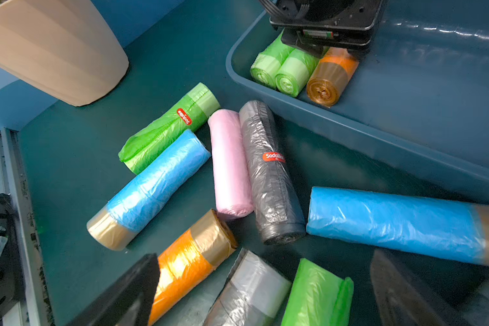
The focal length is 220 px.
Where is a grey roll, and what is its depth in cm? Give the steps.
Position in the image: (247, 303)
Edges: (217, 298), (270, 325)
Apparent span = sqrt((270 - 217)^2 + (325 - 298)^2) = 59 px
True span: about 4.7 cm
Depth = focal length * true span / apparent span = 220 * 4.7 / 59 = 17.5 cm
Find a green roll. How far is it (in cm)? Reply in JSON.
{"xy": [315, 303], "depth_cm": 16.4}
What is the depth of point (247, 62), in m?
0.32
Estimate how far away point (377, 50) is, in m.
0.33
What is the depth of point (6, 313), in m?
0.27
